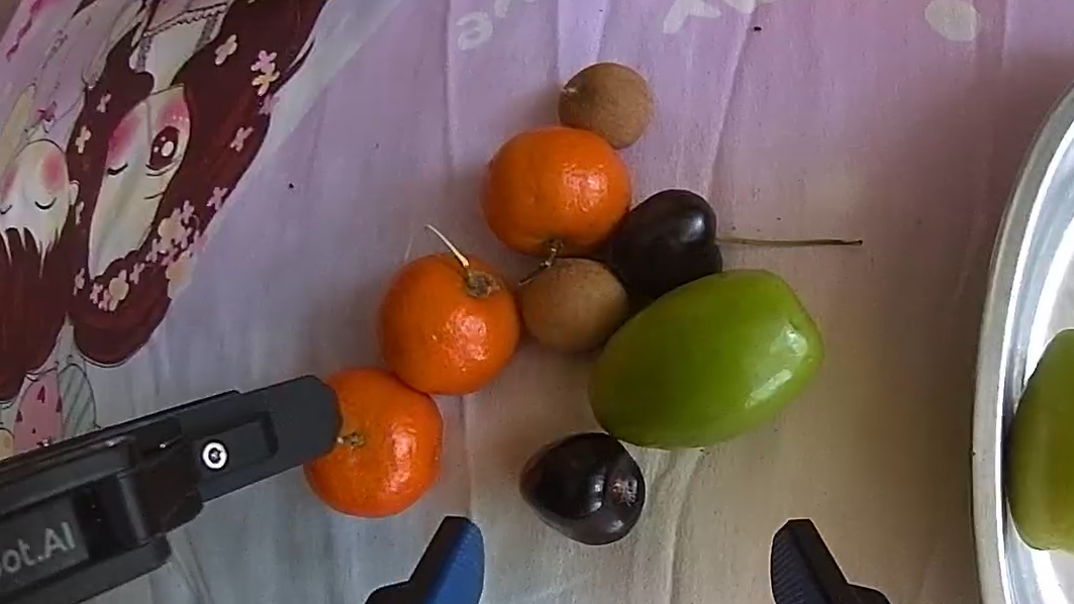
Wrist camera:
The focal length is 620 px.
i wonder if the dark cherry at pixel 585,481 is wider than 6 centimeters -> nope
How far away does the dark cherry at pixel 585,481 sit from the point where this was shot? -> It's 14.1 centimeters away.
